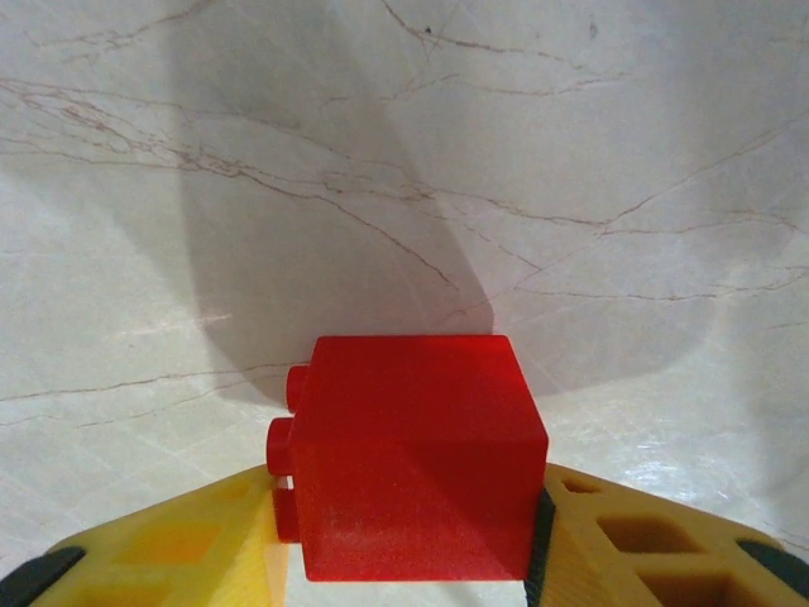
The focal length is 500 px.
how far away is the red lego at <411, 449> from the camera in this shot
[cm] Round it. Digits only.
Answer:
8
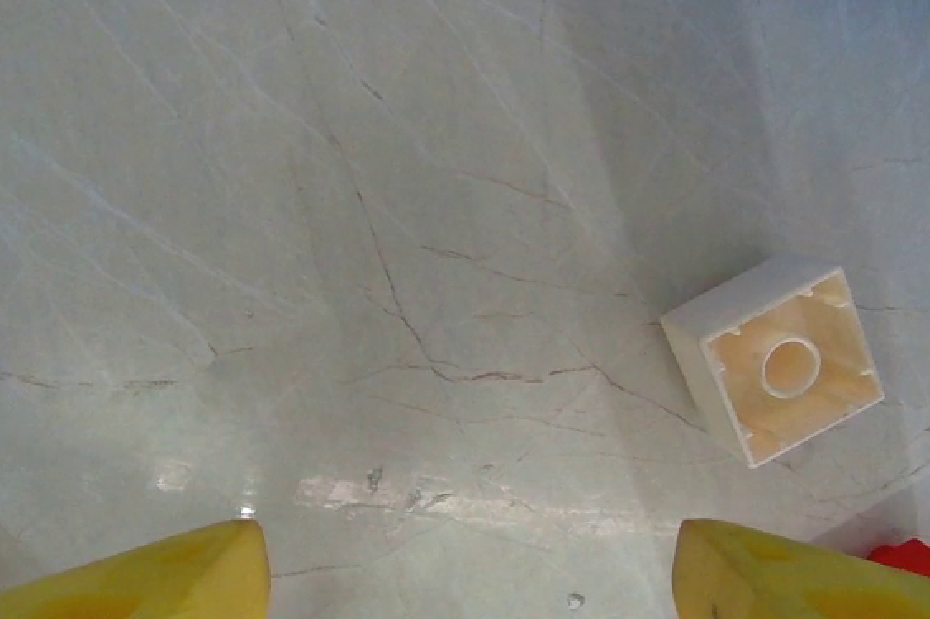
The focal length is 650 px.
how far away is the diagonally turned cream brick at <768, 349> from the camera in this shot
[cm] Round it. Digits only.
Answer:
13
